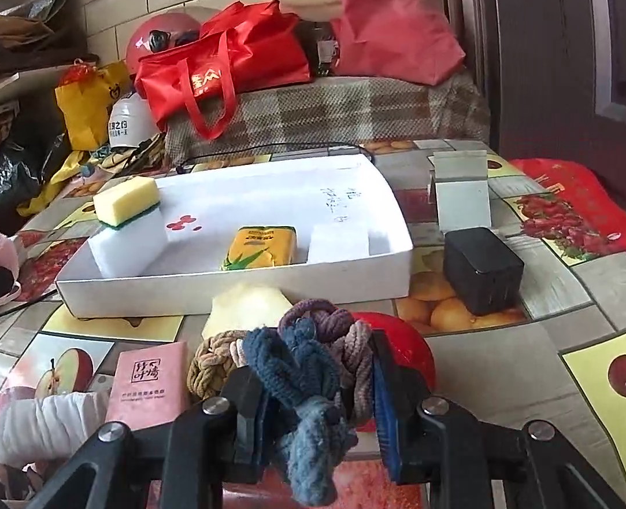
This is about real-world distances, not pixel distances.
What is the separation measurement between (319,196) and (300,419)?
1.224ft

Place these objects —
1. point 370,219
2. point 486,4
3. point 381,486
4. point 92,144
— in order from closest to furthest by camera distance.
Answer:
point 381,486
point 370,219
point 486,4
point 92,144

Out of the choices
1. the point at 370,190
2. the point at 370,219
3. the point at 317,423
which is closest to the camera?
the point at 317,423

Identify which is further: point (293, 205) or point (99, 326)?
point (293, 205)

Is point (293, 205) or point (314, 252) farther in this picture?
point (293, 205)

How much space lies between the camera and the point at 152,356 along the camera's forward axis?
194 millimetres

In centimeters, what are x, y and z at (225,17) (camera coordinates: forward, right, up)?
(67.9, -21.1, 55.1)

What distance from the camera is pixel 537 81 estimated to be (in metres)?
0.588

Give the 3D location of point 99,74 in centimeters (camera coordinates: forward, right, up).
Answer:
(82.0, -64.3, 52.6)

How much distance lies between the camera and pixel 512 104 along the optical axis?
0.626 metres

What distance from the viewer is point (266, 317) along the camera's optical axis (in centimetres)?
21.9

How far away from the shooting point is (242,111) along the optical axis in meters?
0.722

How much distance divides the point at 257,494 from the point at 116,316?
0.197m

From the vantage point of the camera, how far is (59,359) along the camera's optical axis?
227 millimetres

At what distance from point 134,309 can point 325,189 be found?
28.2 centimetres

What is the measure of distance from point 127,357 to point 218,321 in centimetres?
6.5

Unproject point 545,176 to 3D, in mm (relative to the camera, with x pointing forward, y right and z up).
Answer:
(608, 478, 158)

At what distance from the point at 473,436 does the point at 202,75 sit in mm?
792

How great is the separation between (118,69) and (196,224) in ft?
2.813

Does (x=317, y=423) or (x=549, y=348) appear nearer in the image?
(x=317, y=423)

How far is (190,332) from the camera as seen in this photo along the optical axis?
0.250 meters

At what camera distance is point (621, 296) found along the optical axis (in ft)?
0.643

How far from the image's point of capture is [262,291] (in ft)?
0.781
